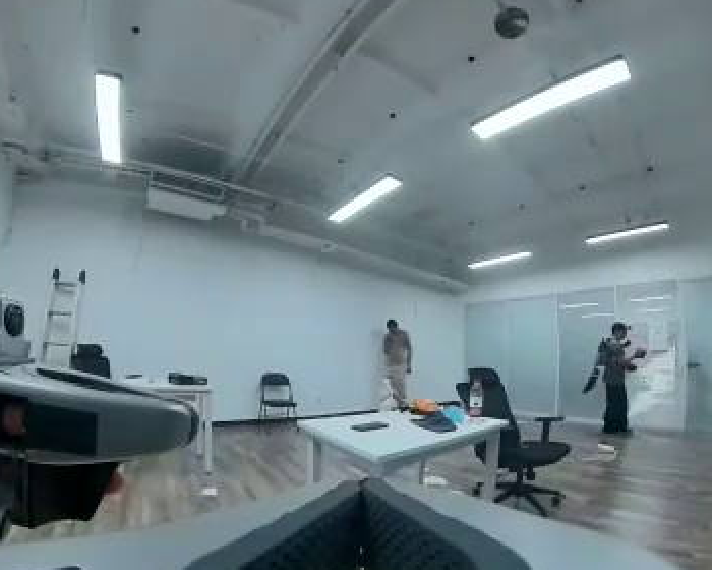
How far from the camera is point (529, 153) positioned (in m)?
3.574

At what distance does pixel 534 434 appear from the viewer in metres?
3.588

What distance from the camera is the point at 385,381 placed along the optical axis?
510.6 centimetres

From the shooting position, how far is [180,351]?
3.788m

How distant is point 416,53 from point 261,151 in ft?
6.753

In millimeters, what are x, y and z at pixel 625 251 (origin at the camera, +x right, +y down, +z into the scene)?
(4537, -714, 4248)

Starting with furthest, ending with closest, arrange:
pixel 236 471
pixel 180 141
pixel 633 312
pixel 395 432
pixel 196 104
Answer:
pixel 633 312
pixel 180 141
pixel 196 104
pixel 236 471
pixel 395 432

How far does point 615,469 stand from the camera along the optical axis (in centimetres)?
211.2

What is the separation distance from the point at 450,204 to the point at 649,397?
450.7 cm

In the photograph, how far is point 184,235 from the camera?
4.121 metres

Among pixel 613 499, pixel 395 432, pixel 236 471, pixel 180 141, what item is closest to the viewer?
pixel 395 432

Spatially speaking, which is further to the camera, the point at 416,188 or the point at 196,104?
the point at 416,188

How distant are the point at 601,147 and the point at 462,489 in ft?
13.806

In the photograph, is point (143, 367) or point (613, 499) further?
point (143, 367)

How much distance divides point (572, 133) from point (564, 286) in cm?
299.9

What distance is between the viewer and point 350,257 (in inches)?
222.90

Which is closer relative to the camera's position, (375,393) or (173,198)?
(173,198)

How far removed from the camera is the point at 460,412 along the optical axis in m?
1.443

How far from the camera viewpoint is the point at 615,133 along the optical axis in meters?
2.853

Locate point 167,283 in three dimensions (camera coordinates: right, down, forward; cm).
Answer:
(-256.6, -6.8, 388.3)

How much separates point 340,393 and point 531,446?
3.581 m

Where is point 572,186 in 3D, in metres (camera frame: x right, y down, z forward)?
(3.244, -1.587, 4.069)

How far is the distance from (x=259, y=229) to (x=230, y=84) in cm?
198.9
